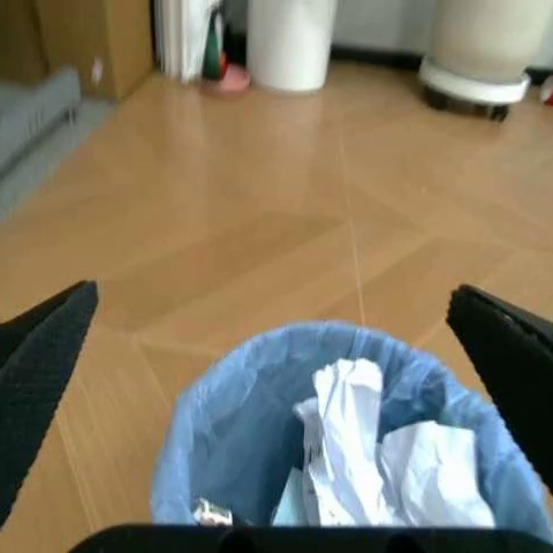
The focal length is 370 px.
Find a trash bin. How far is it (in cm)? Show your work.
Pixel: (288, 31)
Endpoints: (248, 46), (330, 46)
Span in the image = 330 - 248 = 82 px
True span ~ 33.0 cm
Distance = focal length * true span / span in the image = 370 * 33.0 / 82 = 148.9 cm
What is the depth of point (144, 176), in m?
1.01
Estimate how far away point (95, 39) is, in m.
1.24
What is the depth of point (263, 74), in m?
1.52
